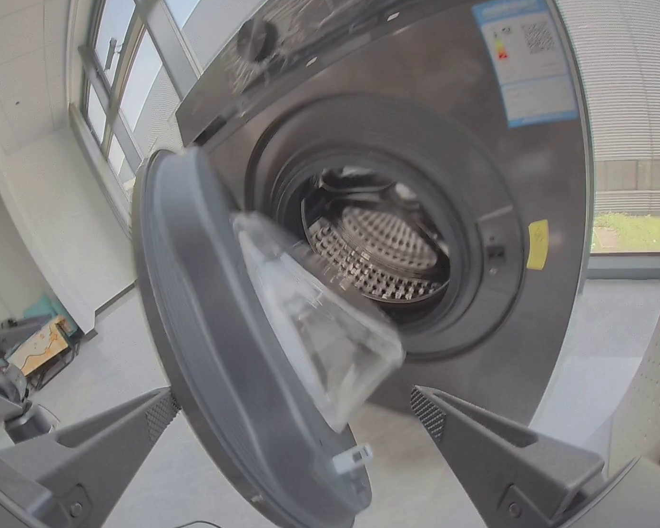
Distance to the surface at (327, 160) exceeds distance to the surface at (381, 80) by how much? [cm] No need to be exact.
9 centimetres.
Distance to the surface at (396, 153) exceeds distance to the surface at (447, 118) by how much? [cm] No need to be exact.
5 centimetres.
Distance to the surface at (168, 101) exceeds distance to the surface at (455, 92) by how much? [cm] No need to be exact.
113 centimetres.
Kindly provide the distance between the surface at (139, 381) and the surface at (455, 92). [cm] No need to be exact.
165 centimetres.
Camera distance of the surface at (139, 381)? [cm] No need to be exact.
104 centimetres.
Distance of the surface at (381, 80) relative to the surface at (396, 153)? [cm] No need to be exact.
8 centimetres.
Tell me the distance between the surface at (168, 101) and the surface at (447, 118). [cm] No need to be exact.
195 centimetres.
